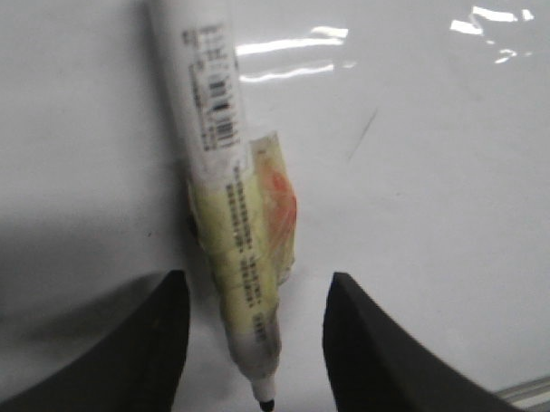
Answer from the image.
Q: From the tips of the fingers, how far is it to the marker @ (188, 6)? A rough figure will do. Say it as you would aloud.
A: seven centimetres
